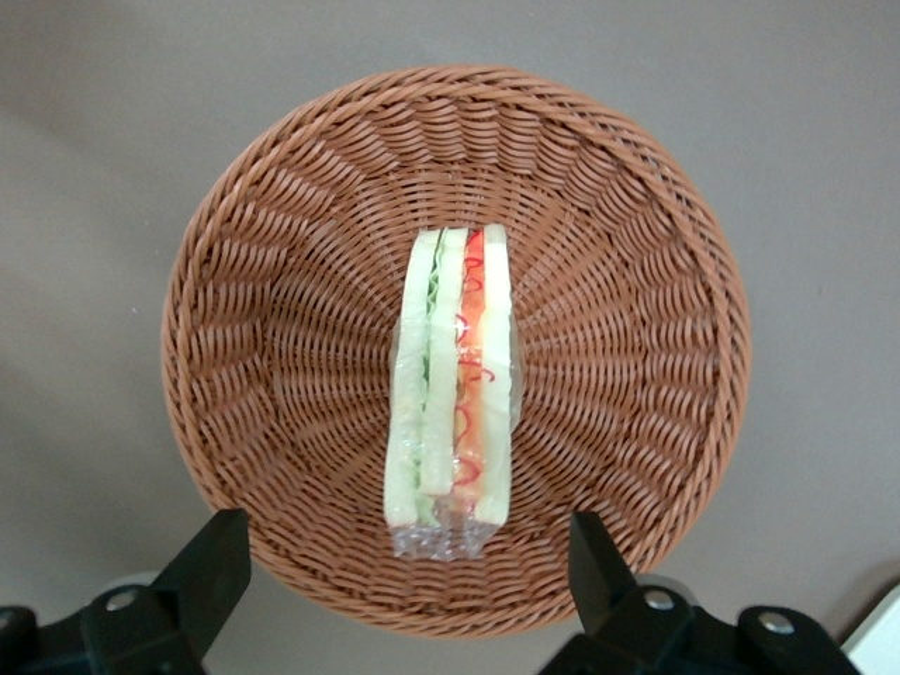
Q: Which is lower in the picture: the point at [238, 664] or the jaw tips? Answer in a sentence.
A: In the picture, the point at [238, 664] appears lower than the jaw tips.
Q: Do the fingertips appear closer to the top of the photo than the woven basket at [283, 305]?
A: No.
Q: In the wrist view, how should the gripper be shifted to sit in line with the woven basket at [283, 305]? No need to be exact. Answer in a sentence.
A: Lining up the fingers on the woven basket at [283, 305] means moving them 8cm left and 5cm up.
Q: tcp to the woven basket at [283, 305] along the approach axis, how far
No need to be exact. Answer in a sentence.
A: The forward offset of the woven basket at [283, 305] from the gripper's fingertips along the approach axis is 16cm.
